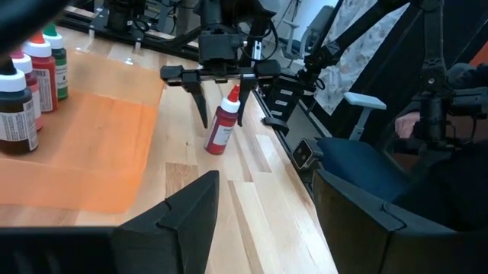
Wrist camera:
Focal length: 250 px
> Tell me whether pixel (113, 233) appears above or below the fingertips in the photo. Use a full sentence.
Pixel (113, 233) appears below the fingertips in the photo.
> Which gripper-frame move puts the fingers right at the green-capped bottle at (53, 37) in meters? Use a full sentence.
The arm brings its fingertips to the green-capped bottle at (53, 37) by translating the gripper 0.267 m left, 0.072 m up and 0.255 m forward.
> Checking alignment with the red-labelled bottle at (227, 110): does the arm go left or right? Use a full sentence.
Relative to the end effector, the red-labelled bottle at (227, 110) falls on the left.
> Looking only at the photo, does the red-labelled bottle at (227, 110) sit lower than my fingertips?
No.
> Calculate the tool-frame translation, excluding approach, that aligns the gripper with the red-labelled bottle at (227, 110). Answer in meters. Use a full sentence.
To center the red-labelled bottle at (227, 110) on the tool axis, the gripper moves 0.039 m left and 0.032 m down.
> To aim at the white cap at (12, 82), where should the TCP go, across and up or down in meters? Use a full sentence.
Relative to where the gripper currently aims, the white cap at (12, 82) lies 0.239 m left and 0.026 m up.
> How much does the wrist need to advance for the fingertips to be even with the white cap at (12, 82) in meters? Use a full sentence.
Looking down the gripper's axis, the fingertips are behind the white cap at (12, 82) by 0.147 m.
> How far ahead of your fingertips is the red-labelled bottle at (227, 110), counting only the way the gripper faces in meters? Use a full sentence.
The remaining forward travel before the fingers are even with the red-labelled bottle at (227, 110) is 0.272 m.
